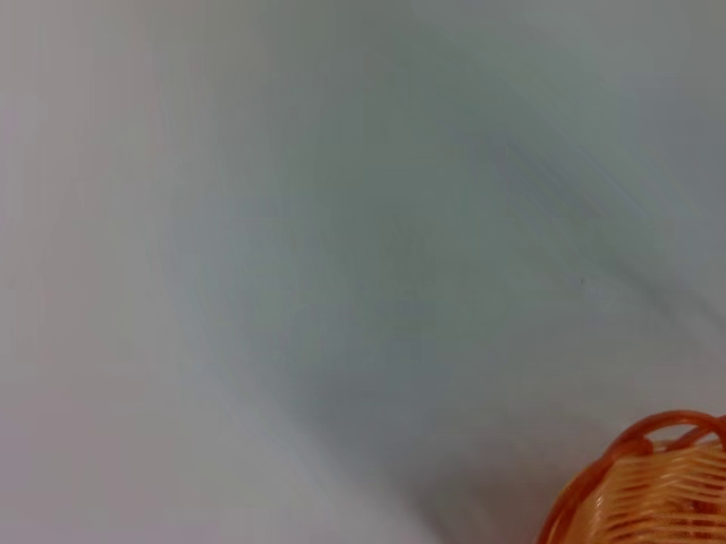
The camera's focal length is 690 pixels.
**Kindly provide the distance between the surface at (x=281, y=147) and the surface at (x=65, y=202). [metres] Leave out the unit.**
0.078

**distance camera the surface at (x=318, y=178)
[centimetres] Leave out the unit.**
25.6

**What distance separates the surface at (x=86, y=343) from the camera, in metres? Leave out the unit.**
0.227

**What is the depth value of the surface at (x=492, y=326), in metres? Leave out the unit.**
0.250

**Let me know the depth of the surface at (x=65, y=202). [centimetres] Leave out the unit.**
23.9

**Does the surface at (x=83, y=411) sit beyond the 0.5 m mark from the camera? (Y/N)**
N.

